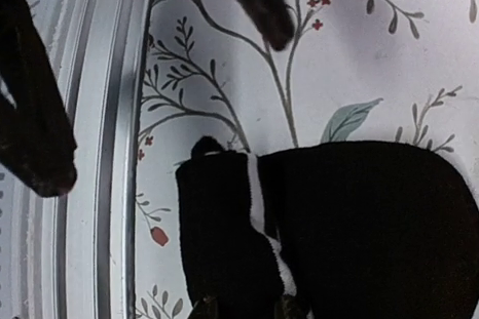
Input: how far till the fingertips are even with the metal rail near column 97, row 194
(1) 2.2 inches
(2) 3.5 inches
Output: (1) 2.2 inches
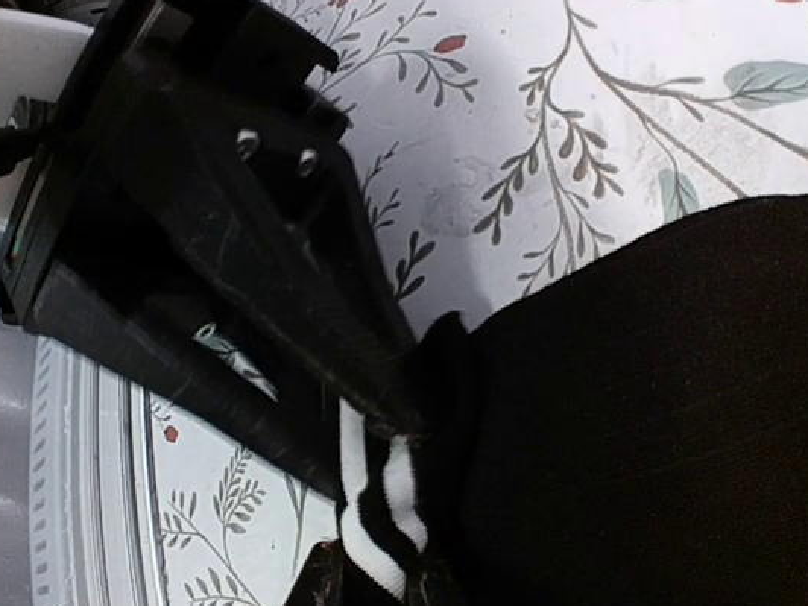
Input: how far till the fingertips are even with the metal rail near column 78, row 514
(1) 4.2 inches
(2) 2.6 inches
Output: (2) 2.6 inches
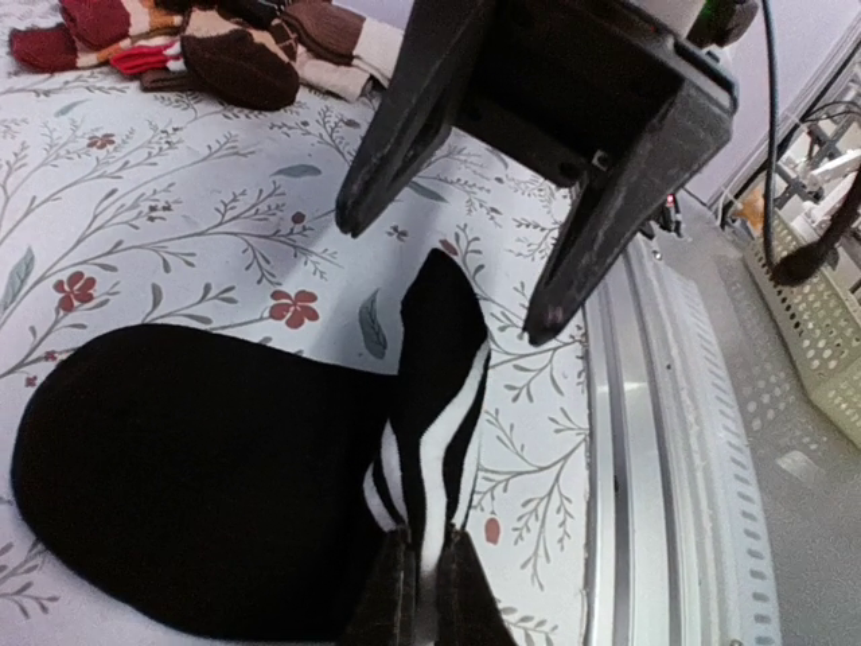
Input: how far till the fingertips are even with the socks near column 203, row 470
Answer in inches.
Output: 0.4 inches
